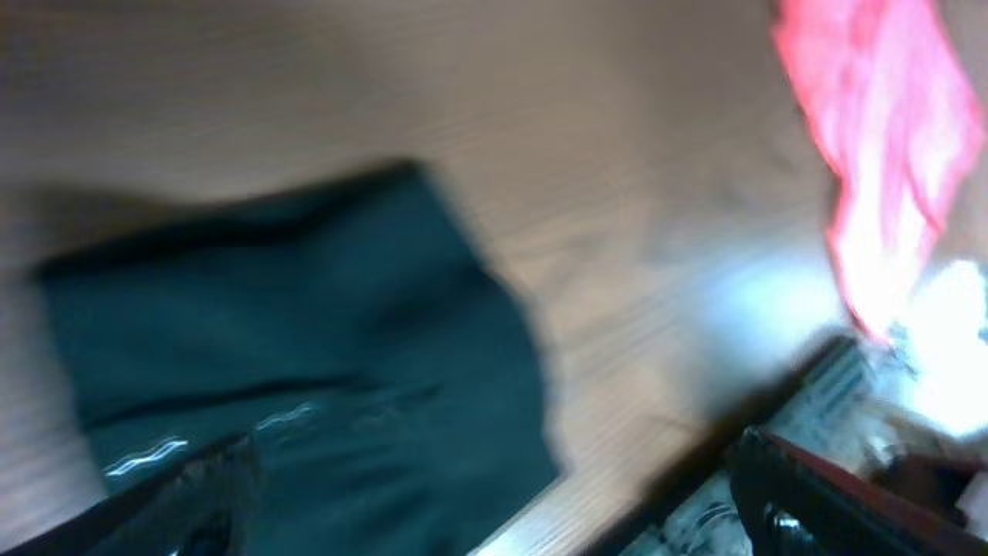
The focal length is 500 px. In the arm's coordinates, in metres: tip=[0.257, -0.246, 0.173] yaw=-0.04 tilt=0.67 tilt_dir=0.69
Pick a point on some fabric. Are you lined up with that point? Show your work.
Fabric: at (303, 318)
Going straight down, the gripper lands at: (314, 336)
Offset right in the picture ≈ -0.004 m
Offset up in the picture ≈ 0.009 m
Picture right, in the arm's axes = (cos(yaw), sin(yaw)) = (cos(-0.04), sin(-0.04)) = (0.999, -0.040)
Picture up, in the arm's axes = (-sin(yaw), cos(yaw)) = (0.040, 0.999)
Move = offset right * picture right + offset up * picture up = -0.004 * (0.999, -0.040) + 0.009 * (0.040, 0.999) = (-0.004, 0.009) m
Target = tip + move = (0.257, -0.246) + (-0.004, 0.009) = (0.253, -0.237) m
Length of the move = sqrt((-0.004)^2 + 0.009^2) = 0.010 m
Lined up (within 0.02 m)? 0.010 < 0.02, so yes
